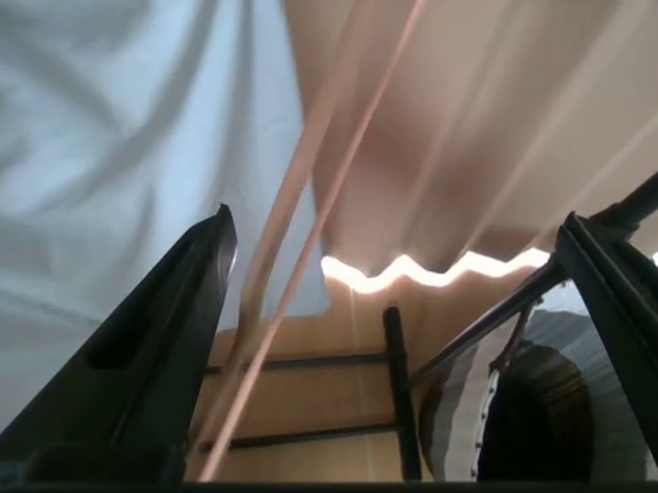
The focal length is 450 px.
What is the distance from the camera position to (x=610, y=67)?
0.56 metres

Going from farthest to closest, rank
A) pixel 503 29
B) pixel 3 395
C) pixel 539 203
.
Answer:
pixel 539 203, pixel 503 29, pixel 3 395

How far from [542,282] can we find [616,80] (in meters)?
0.39

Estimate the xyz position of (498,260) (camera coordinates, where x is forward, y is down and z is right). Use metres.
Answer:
(1.100, 0.037, 0.431)

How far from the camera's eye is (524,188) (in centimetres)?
81.6

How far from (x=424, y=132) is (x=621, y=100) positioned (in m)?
0.30

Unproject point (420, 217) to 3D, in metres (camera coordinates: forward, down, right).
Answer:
(0.885, -0.059, 0.185)

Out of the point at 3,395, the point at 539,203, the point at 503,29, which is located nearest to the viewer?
the point at 3,395

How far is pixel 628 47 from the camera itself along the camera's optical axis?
52.7 cm

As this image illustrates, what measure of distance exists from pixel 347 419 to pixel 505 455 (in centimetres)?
36.2

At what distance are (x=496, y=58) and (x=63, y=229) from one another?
0.49 metres

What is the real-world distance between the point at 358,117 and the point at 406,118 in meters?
0.07

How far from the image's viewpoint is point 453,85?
1.834 feet

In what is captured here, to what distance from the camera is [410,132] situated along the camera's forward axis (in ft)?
2.08

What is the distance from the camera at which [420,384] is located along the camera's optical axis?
3.162 ft

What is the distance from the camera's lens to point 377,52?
1.643ft

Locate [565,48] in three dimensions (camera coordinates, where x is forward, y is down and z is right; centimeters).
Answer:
(50.7, -23.6, 28.2)

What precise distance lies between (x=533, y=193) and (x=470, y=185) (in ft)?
0.50

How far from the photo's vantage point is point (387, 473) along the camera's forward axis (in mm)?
950

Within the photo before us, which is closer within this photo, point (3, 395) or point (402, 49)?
point (3, 395)

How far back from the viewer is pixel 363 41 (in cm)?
48.2

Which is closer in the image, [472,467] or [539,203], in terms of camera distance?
[472,467]

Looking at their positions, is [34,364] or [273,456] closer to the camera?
[34,364]
